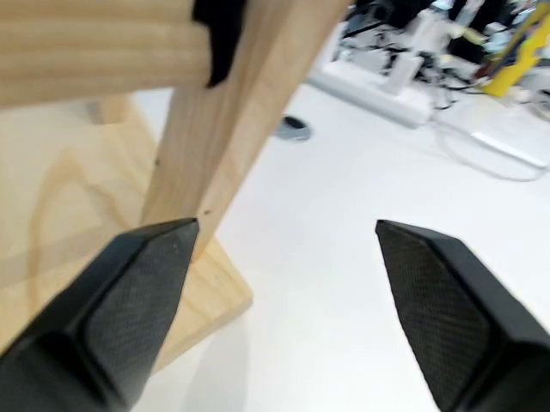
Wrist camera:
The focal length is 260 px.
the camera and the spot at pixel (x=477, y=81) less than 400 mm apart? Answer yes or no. no
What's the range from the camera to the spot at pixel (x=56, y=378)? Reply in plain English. Around 46 mm.
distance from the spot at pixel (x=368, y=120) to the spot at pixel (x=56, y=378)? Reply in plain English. Somewhere around 411 mm.
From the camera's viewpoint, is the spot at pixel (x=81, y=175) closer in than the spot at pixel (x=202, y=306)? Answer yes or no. no
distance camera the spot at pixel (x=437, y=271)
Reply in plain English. I'd say 65 mm.
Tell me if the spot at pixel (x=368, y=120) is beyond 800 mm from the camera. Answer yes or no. no
